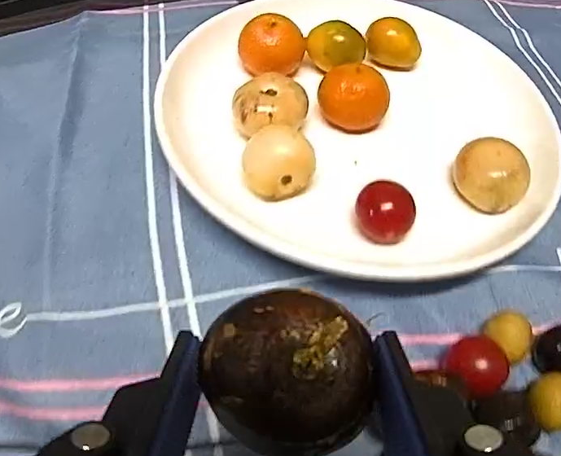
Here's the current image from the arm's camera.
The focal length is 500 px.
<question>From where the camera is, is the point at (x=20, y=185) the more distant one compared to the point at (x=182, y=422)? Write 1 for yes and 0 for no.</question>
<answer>1</answer>
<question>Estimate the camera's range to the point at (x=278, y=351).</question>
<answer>4.2 inches.</answer>
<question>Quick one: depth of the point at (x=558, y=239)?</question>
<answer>10.9 inches.</answer>
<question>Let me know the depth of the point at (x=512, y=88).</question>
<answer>12.6 inches.</answer>
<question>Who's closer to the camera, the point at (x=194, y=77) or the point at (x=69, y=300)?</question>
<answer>The point at (x=69, y=300).</answer>
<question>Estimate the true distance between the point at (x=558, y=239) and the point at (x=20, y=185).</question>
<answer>13.0 inches.</answer>
